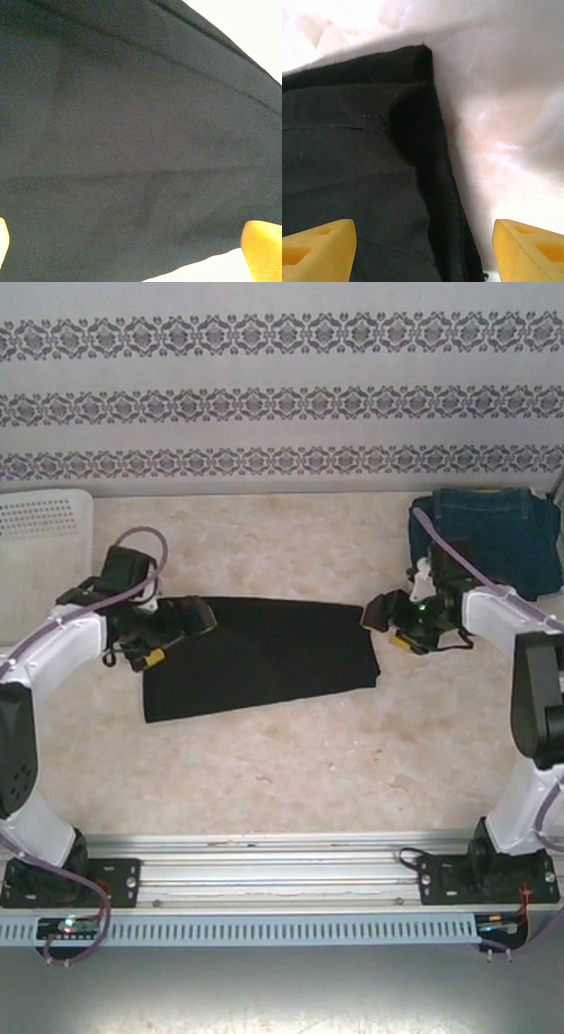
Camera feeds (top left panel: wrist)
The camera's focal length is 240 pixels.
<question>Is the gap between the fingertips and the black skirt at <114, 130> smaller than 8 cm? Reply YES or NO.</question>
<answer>NO</answer>
